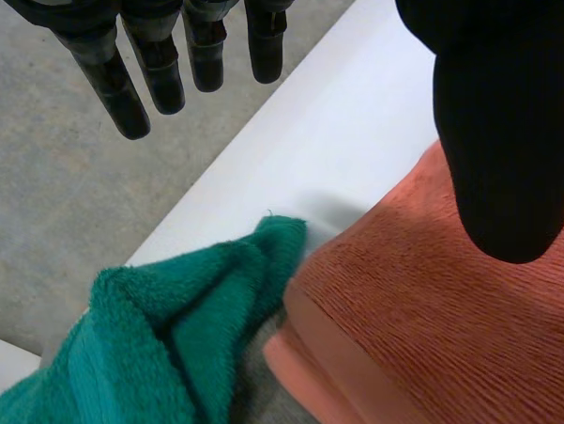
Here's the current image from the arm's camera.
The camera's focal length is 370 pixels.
Q1. Does the point at <66, 118> appear deeper in the image than the green towel near <154, 340>?
A1. Yes.

Q2. Could you estimate how far the point at <261, 396> is from the camera?
A2. Somewhere near 15.9 centimeters.

Q3. how far away is the point at <11, 107> from the camera in this shot
A3. Estimated at 45.5 centimeters.

Q4. How far does the camera sit from the point at <248, 242>?
A4. About 23.1 centimeters.

